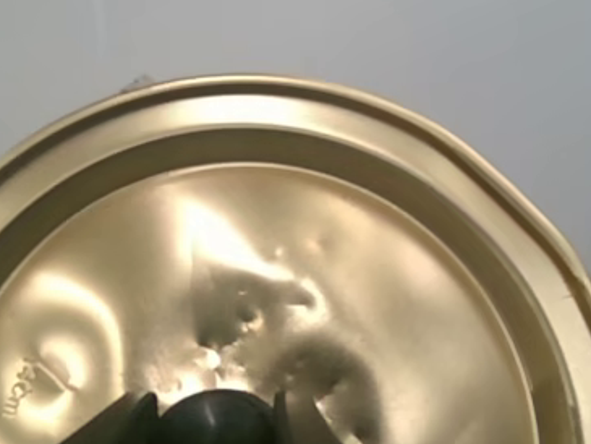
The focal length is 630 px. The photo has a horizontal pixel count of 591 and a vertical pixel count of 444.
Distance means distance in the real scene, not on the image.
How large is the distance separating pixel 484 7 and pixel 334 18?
0.094m

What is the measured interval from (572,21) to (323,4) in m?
0.155

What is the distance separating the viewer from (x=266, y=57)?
0.406 meters

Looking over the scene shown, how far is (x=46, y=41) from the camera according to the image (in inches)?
16.38

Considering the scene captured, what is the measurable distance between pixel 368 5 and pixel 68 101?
201mm

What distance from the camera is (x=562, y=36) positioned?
1.302 ft

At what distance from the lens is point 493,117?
1.279 feet

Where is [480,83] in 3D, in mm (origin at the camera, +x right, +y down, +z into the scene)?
(113, -85, 395)

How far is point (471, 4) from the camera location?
40.5cm

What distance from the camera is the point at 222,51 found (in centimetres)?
40.9

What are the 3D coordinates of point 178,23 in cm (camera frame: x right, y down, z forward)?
(-7.6, -12.8, 41.4)

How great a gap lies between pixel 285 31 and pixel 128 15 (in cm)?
10.4

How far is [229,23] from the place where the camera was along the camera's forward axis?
412 millimetres

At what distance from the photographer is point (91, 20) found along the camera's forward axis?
0.418 meters

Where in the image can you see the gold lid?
[403,315]
